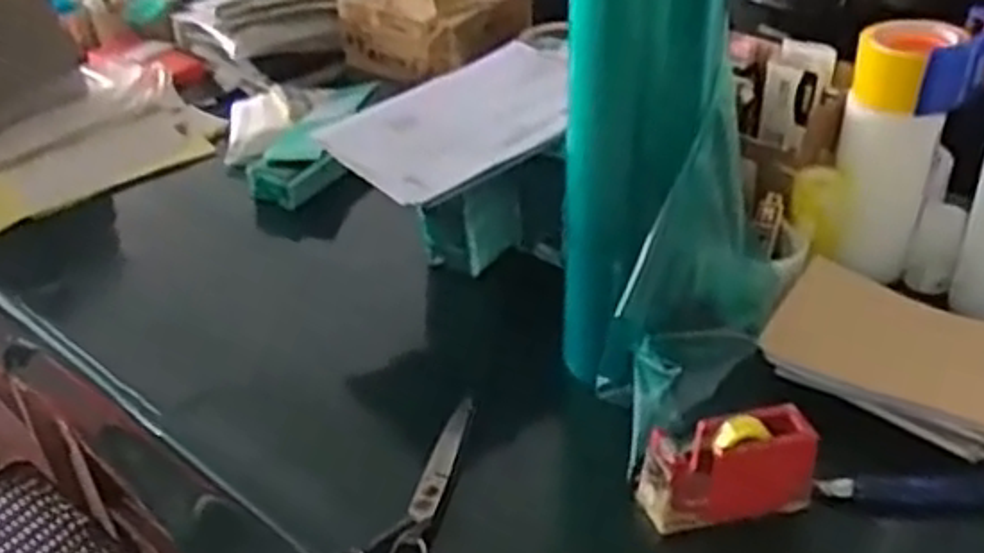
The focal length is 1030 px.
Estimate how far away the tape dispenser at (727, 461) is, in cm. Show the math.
Edges: (636, 485), (817, 452)
Real size: about 15.5 cm
Apparent size = sqrt((817 - 636)^2 + (485 - 452)^2) = 184 px
Distance = focal length * real size / apparent size = 1030 * 15.5 / 184 = 86.8 cm
